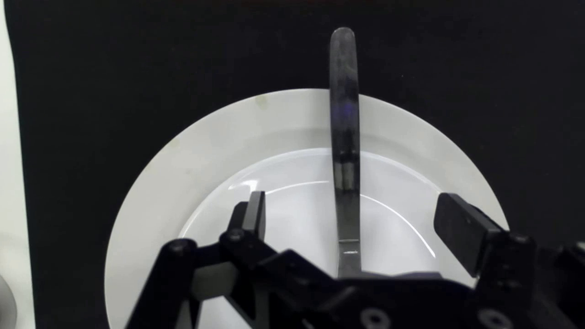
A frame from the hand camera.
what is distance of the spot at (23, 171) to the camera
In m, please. ~0.209 m
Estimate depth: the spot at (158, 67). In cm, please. ~19.7 cm
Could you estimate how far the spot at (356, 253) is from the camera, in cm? ~18.5 cm
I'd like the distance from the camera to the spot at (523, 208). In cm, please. ~21.1 cm
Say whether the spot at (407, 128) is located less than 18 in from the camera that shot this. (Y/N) Y
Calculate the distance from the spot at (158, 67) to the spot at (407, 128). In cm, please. ~14.6 cm
